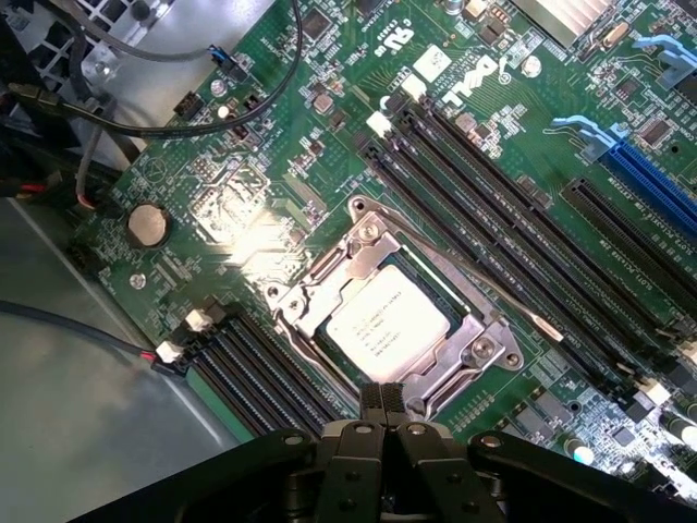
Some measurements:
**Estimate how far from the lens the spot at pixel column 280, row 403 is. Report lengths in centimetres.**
roughly 19.6 centimetres

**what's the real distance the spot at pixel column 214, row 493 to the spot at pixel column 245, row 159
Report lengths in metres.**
roughly 0.152 metres

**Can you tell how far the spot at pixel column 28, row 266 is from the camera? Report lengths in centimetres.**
roughly 18.6 centimetres

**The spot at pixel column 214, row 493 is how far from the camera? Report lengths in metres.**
roughly 0.079 metres

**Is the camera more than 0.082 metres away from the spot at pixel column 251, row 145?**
yes

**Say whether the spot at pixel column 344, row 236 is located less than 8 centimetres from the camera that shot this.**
no

